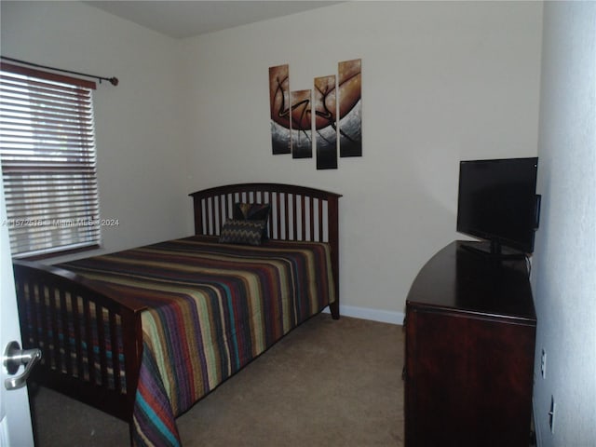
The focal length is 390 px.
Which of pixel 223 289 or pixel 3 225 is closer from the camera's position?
pixel 3 225

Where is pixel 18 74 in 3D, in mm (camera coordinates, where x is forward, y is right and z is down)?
(2625, -1862, -995)

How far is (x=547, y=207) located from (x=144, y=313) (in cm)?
175

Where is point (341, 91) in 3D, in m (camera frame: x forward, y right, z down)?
(3.16, 0.35, -1.06)

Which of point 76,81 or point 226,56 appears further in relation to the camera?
point 226,56

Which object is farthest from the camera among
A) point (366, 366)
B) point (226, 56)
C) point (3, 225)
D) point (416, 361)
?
point (226, 56)

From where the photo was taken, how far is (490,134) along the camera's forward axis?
106 inches

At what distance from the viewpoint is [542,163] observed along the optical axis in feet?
6.65

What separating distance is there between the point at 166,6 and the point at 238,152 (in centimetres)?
130

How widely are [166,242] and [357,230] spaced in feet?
5.33

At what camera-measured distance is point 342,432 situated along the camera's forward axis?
1.85 meters

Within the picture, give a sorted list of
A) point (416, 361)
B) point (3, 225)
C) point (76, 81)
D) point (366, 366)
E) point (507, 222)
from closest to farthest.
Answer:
1. point (3, 225)
2. point (416, 361)
3. point (507, 222)
4. point (366, 366)
5. point (76, 81)

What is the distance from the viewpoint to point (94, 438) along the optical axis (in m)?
1.83

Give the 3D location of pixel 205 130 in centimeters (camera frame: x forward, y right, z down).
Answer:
(390, -92, -92)

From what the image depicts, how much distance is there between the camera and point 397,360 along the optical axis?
254 cm

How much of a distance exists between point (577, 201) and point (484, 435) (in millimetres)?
842

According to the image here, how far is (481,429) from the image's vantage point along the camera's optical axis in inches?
52.9

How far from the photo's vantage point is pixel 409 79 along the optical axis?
115 inches

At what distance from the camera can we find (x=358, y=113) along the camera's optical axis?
10.2ft

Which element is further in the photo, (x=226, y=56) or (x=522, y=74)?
(x=226, y=56)

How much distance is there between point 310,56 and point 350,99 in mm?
526

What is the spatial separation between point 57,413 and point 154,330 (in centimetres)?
94

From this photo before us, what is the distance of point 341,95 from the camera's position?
3166mm
